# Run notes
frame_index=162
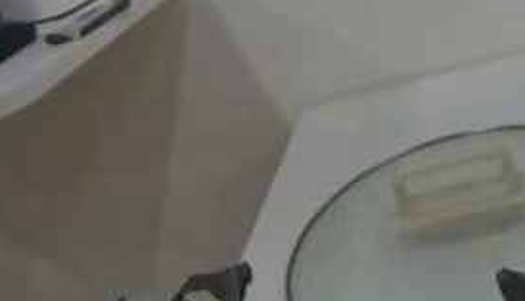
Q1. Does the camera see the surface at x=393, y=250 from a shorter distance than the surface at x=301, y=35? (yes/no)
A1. Yes.

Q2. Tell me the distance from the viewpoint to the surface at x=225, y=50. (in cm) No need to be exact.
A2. It's 78 cm away.

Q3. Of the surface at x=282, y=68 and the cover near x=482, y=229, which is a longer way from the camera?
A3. Looks like the surface at x=282, y=68.

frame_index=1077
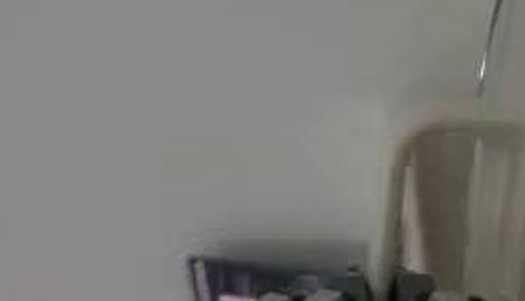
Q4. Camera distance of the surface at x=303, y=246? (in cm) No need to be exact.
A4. 81 cm, roughly.

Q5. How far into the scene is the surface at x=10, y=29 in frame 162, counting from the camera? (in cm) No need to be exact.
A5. The camera is 61 cm from the surface at x=10, y=29 in frame 162.

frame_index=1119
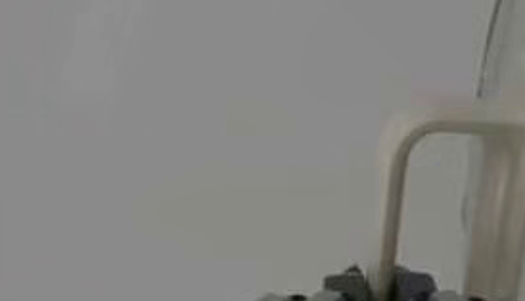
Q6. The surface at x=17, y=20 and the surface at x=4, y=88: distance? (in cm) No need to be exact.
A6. Roughly 6 cm.

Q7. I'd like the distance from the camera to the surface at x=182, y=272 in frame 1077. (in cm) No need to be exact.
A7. Looks like 86 cm.

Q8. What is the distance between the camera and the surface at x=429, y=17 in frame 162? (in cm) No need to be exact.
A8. The depth is 69 cm.

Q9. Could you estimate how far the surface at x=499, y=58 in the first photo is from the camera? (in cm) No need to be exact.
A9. Maybe 68 cm.

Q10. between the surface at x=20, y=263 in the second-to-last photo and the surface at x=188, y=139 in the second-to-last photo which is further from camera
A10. The surface at x=20, y=263 in the second-to-last photo, it's more distant.

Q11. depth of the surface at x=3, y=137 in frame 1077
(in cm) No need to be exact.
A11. The camera is 74 cm from the surface at x=3, y=137 in frame 1077.

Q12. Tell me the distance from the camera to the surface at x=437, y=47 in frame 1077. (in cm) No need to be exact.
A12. 60 cm, roughly.

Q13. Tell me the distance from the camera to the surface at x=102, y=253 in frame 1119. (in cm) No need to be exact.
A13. Looks like 60 cm.

